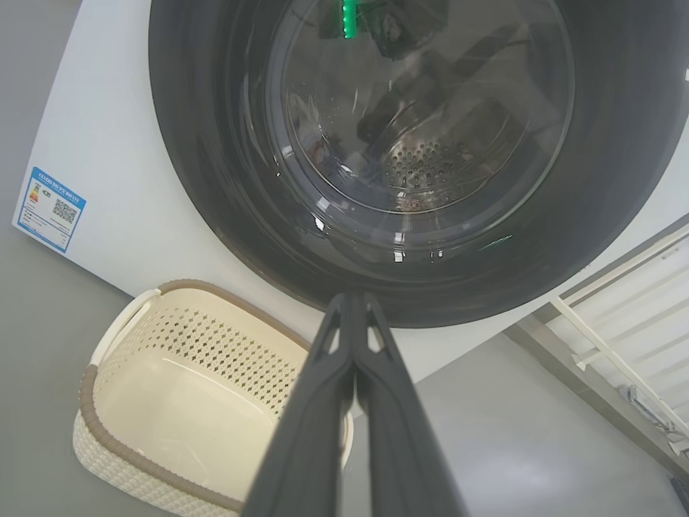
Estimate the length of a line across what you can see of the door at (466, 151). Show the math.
Real size ~ 46.8 cm
Edge pixels: (167, 151), (674, 151)
Size in the image = 674 - 167 = 507 px
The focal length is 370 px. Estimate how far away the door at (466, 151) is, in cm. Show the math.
Depth = focal length * real size / size in the image = 370 * 46.8 / 507 = 34.2 cm
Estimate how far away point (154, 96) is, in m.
0.327
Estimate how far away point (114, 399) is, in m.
0.430
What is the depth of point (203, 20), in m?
0.293
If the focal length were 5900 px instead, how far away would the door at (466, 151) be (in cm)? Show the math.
Depth = focal length * real size / size in the image = 5900 * 46.8 / 507 = 544.6 cm
